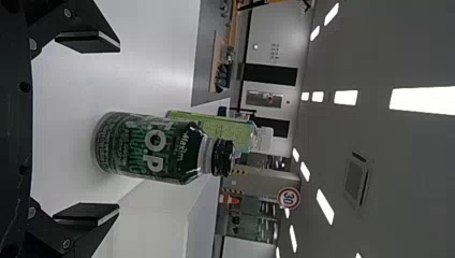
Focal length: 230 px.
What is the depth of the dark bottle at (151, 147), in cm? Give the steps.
Actual span ≈ 13.6 cm
Edges: (94, 139), (232, 160)
Apparent span = √((232 − 94)² + (160 − 139)²) = 140 px
Depth = focal length × actual span / apparent span = 230 × 13.6 / 140 = 22.3 cm
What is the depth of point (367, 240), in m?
3.356
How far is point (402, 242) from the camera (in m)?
2.638
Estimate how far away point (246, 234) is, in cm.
1102.0
